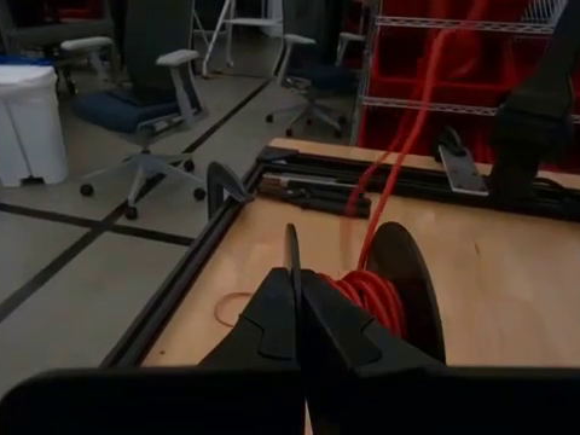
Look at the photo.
- depth at the table stand office chairs seen at (148, 103): 6.1 feet
- the surface at (296, 123) camera distance: 10.7 feet
- viewer distance to the white bin seen at (18, 115): 6.3 feet
- measured depth of the surface at (74, 201): 6.6 feet
- camera range to the surface at (177, 150): 8.8 feet
- distance from camera to the surface at (545, 123): 1.6 feet
